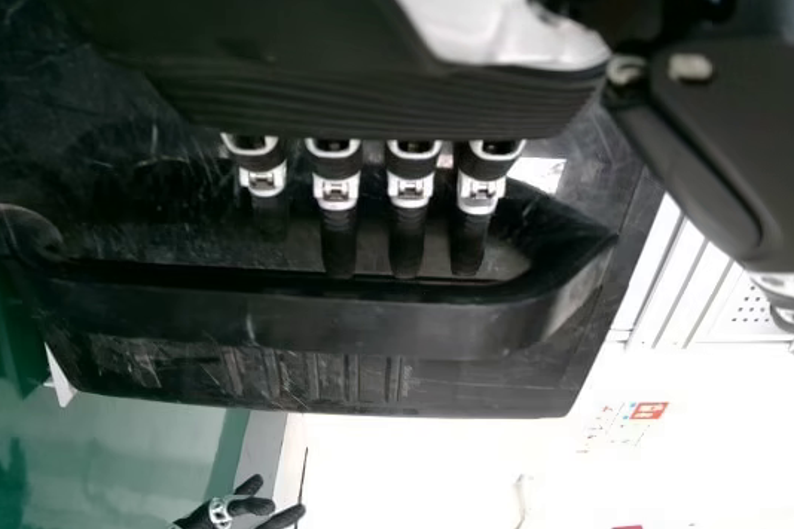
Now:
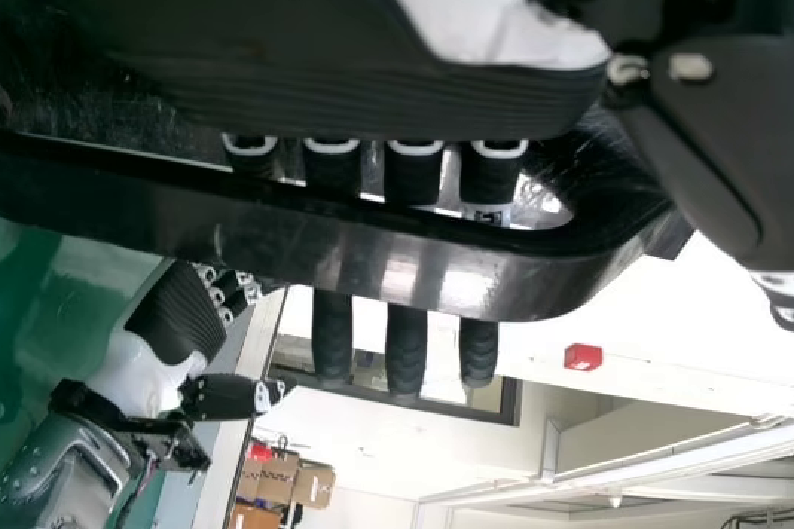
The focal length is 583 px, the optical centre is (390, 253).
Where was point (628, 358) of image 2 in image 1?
[671, 527]
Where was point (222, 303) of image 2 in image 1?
out of view
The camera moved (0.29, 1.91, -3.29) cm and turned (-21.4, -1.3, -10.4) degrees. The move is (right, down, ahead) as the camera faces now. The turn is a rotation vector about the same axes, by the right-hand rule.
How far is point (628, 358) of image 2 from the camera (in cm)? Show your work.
Match in image 1: (671, 527)
Lens distortion: too large to triangulate
Depth by eye ≈ 125.1 cm
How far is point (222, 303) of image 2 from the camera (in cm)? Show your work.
Match in image 1: out of view, so can't triangulate
Depth by eye ≈ 36.1 cm
